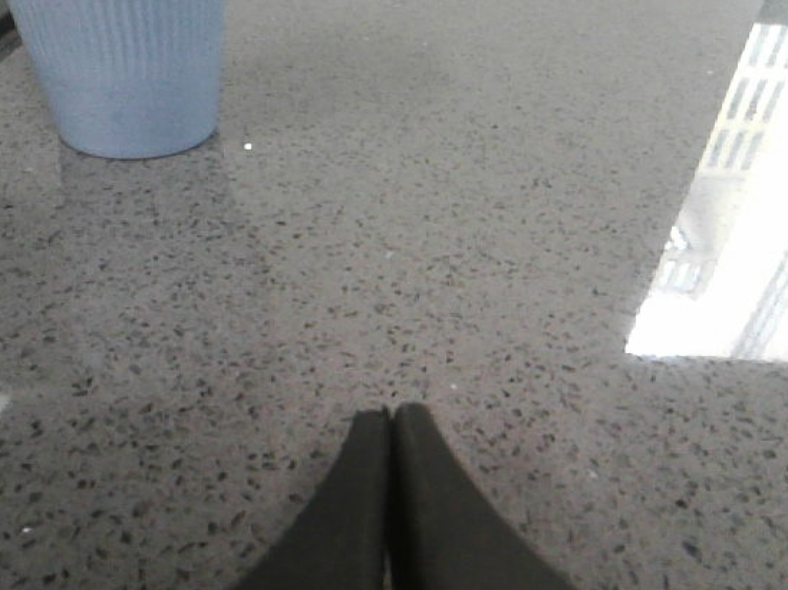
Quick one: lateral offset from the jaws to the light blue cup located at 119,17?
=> I'd say 0.081 meters to the left.
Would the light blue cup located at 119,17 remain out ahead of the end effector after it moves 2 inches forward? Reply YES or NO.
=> YES.
